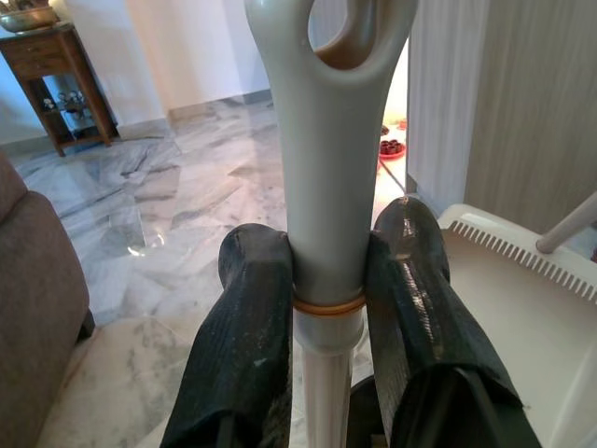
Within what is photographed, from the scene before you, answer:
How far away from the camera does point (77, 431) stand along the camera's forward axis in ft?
2.865

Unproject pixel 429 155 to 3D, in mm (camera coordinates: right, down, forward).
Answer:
(399, -211, 1213)

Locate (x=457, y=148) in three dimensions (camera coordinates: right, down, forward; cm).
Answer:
(41.4, -19.7, 102.9)

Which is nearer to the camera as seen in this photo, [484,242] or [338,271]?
[338,271]

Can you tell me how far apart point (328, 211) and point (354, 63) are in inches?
1.17

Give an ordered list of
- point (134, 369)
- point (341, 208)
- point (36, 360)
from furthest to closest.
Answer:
point (134, 369) → point (36, 360) → point (341, 208)

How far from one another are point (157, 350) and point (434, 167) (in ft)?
3.195

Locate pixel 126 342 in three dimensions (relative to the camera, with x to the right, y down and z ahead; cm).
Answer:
(-49.9, 33.8, 107.0)

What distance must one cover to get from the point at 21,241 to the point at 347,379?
0.948 meters

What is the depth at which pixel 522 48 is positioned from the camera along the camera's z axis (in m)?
0.843

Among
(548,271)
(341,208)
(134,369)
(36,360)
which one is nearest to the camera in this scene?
(341,208)

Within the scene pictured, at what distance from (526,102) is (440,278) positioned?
1.023 meters

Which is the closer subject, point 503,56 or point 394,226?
point 394,226

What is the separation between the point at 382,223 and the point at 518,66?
965 mm

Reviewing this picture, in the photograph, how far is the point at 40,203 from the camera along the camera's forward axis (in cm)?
90.9

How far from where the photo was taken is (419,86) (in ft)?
3.855

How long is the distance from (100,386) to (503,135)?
3.914 feet

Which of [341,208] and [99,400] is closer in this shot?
[341,208]

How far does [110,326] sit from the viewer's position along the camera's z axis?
112.8 cm

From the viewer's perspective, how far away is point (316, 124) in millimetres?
70

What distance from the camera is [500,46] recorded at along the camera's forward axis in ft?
2.731

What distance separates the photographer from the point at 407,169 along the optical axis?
141.9 centimetres

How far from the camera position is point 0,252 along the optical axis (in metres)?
0.789
